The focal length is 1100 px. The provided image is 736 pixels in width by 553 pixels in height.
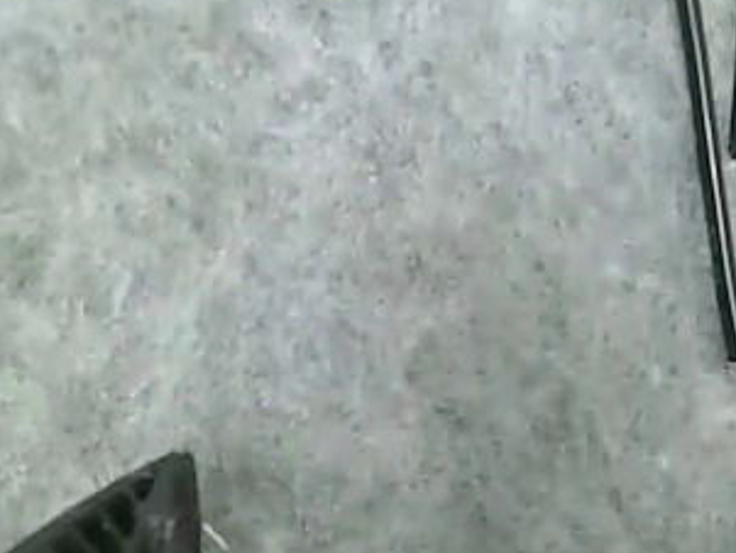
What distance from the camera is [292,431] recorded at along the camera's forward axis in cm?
15.1

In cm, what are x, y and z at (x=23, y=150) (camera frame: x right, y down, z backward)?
(-4.6, -1.7, -14.4)

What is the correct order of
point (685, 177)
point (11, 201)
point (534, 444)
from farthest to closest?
point (685, 177)
point (534, 444)
point (11, 201)

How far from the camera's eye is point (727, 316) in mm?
183

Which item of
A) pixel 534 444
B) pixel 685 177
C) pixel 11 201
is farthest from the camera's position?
pixel 685 177

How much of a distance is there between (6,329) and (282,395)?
38 millimetres

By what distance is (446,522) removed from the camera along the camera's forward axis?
158 mm

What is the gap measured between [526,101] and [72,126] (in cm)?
7.1

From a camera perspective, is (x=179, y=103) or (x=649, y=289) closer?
(x=179, y=103)

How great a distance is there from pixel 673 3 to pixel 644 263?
0.046 metres

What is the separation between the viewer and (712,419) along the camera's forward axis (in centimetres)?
18.0

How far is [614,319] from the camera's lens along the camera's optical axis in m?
0.176

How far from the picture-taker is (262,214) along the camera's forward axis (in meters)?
0.156

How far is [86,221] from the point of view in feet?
0.478

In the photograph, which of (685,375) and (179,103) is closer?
(179,103)

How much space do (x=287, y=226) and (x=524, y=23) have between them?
5.4 centimetres

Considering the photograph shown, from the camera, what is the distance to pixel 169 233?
0.491 ft

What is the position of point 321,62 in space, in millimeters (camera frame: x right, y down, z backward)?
(-7, -32, -164)

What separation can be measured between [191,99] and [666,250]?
3.17 inches

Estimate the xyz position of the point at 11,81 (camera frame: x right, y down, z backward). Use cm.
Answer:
(-4.8, -2.6, -14.5)

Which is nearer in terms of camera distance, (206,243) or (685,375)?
(206,243)

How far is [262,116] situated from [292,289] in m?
0.026

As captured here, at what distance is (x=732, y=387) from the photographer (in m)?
0.182
